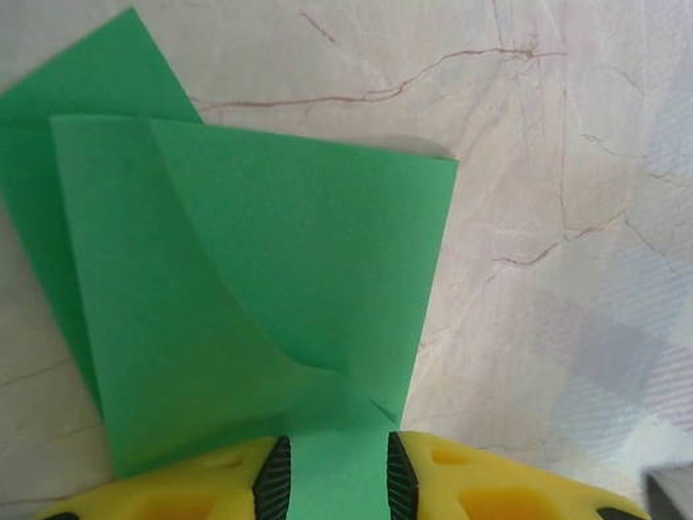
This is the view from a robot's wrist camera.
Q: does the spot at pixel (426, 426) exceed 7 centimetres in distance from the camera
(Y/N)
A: Y
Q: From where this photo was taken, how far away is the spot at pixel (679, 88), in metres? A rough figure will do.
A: 0.16 metres
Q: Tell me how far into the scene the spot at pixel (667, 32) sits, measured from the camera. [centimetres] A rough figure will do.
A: 14 centimetres
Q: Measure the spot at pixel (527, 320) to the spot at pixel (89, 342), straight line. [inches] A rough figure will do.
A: 5 inches
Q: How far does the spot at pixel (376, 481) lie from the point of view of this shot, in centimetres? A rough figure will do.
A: 12 centimetres
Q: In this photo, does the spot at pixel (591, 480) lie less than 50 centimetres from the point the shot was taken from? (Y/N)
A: Y
